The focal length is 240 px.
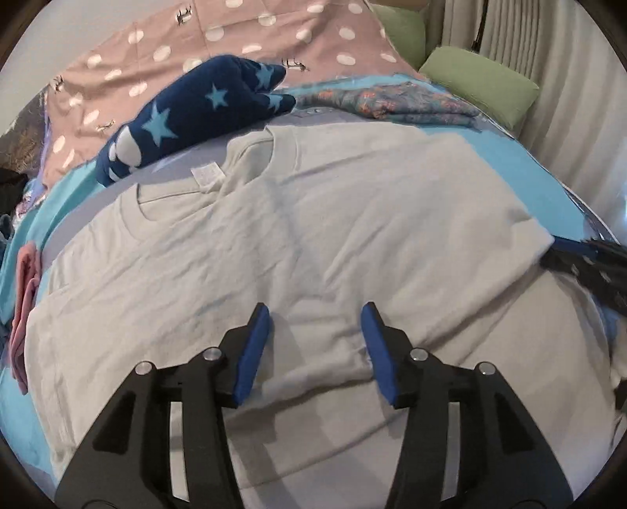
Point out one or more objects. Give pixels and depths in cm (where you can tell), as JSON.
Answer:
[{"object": "pale grey T-shirt", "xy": [298, 235], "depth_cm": 14.2}, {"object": "pink cloth", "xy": [26, 309]}, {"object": "folded floral garment", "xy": [392, 100], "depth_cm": 23.4}, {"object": "navy star-patterned garment", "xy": [188, 114], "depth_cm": 21.8}, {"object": "pink dotted blanket", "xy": [235, 39]}]

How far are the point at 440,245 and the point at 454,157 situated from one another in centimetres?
11.4

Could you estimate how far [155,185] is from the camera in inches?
7.42

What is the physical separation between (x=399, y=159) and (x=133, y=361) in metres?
0.241

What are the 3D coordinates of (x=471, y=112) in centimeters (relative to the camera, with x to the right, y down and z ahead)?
(24.9, -21.3, 26.9)

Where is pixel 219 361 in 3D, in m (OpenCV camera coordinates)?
(-0.031, 0.039, 0.071)

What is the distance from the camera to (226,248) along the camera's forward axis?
0.138 meters

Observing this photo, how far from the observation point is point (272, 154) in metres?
0.183

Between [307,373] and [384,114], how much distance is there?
258 mm

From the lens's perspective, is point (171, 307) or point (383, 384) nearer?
point (383, 384)

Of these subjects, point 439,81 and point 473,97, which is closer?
point 473,97

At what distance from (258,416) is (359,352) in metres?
0.054

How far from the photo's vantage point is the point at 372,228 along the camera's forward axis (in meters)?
0.143

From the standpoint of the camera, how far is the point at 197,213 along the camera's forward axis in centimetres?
15.8

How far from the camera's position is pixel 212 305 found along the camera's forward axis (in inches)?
4.61

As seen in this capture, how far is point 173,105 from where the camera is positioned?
0.696ft

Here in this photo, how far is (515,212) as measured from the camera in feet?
0.449

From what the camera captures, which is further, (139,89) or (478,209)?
(139,89)
